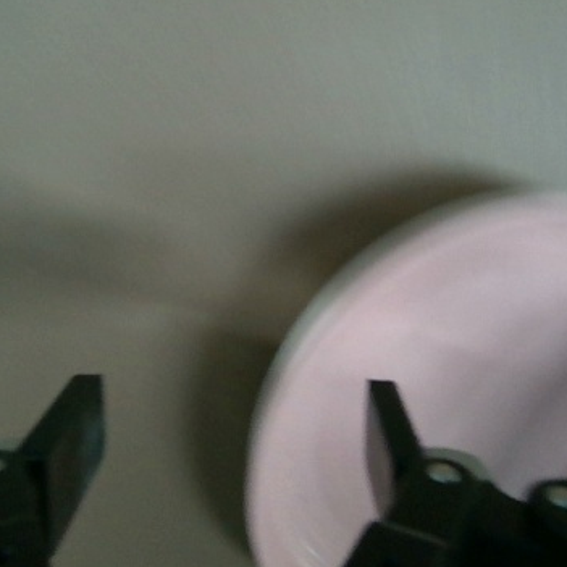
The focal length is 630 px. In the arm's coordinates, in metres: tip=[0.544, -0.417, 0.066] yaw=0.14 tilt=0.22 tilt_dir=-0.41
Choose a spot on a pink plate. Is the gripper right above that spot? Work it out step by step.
Pink plate: pixel (509, 377)
Where the gripper would land: (210, 326)
Error right in the image ≈ 0.111 m
Error up in the image ≈ -0.025 m
Image right, in the arm's axes = (cos(yaw), sin(yaw)) = (cos(0.14), sin(0.14)) = (0.990, 0.140)
Image up, in the arm's axes = (-sin(yaw), cos(yaw)) = (-0.140, 0.990)
Move = error right × image right + error up × image up = 0.111 × (0.990, 0.140) + (-0.025) × (-0.140, 0.990) = (0.113, -0.009) m
Goal = tip + move = (0.544, -0.417) + (0.113, -0.009) = (0.657, -0.426) m
Length of the move = √(0.113² + (-0.009)²) = 0.113 m
Lined up (within 0.02 m)? 0.113 ≥ 0.02, so no
